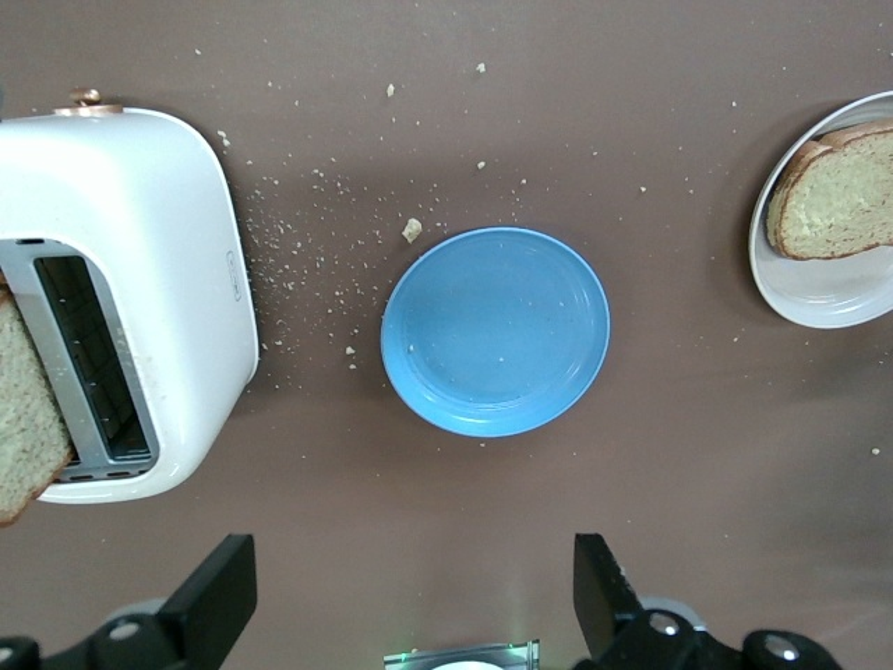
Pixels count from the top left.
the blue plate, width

~19.5 centimeters.

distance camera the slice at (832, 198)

~43.2 centimeters.

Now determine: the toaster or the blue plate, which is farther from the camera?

The blue plate.

